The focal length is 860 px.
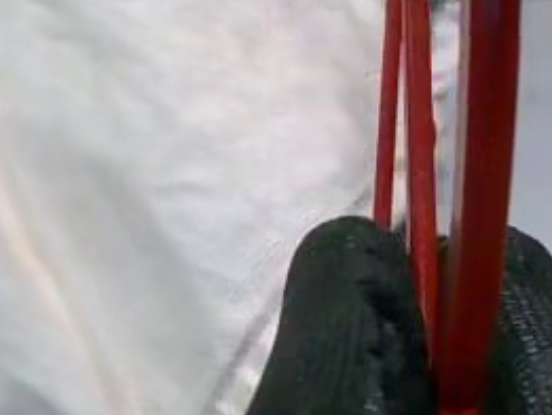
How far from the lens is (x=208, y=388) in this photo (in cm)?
24.2

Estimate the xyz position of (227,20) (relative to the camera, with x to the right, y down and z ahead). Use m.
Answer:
(-0.017, -0.067, 0.308)

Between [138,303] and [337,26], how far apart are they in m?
0.140

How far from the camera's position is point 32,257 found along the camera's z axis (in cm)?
26.6

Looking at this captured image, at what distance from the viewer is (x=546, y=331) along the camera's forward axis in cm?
6.5

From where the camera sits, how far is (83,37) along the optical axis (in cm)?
29.9

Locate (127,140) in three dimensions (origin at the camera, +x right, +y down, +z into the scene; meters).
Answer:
(-0.046, -0.021, 0.276)

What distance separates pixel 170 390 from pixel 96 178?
0.071 meters

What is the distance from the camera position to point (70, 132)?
0.927 ft

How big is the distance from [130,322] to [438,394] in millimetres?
202

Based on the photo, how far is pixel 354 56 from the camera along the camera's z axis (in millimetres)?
323

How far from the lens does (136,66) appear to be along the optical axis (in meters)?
0.289

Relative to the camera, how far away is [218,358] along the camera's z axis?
0.243 meters

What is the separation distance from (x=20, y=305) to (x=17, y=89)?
80 millimetres

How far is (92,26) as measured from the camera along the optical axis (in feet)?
0.986

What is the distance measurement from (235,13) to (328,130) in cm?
6.0

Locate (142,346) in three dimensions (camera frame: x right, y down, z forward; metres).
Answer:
(-0.038, 0.040, 0.255)

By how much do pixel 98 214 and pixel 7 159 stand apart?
0.124 ft
